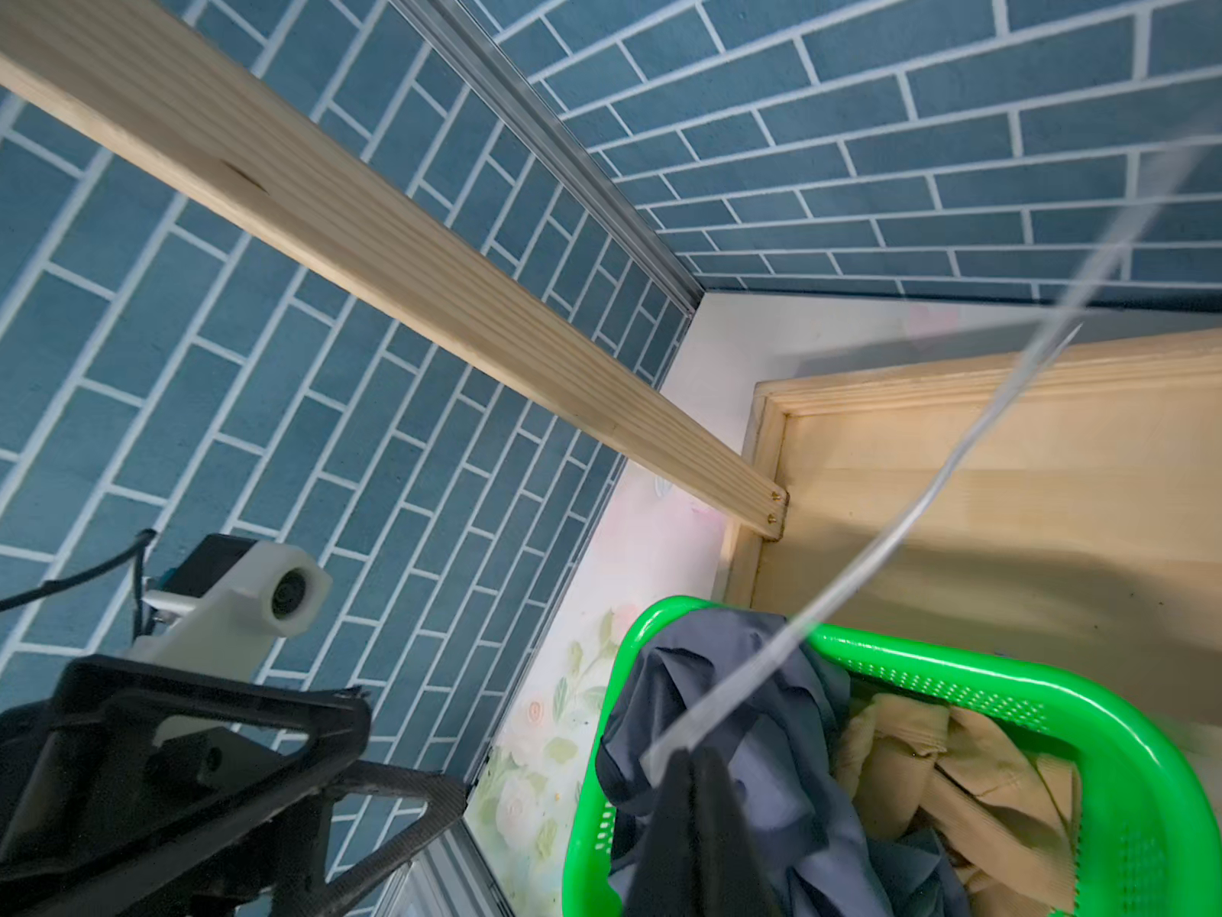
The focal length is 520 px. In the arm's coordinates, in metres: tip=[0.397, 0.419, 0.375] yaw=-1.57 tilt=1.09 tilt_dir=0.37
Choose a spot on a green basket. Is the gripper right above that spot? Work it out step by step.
Green basket: pixel (1152, 867)
Going straight down, the gripper lands at: (977, 784)
Offset right in the image ≈ 0.074 m
Offset up in the image ≈ -0.033 m
Image right, in the arm's axes = (cos(yaw), sin(yaw)) = (cos(-1.57), sin(-1.57)) = (0.001, -1.000)
Image up, in the arm's axes = (-sin(yaw), cos(yaw)) = (1.000, 0.001)
Move = offset right × image right + offset up × image up = 0.074 × (0.001, -1.000) + (-0.033) × (1.000, 0.001) = (-0.033, -0.074) m
Target = tip + move = (0.397, 0.419) + (-0.033, -0.074) = (0.364, 0.345) m
Length of the move = √((-0.033)² + (-0.074)²) = 0.081 m
Lined up (within 0.02 m)? 0.081 ≥ 0.02, so no
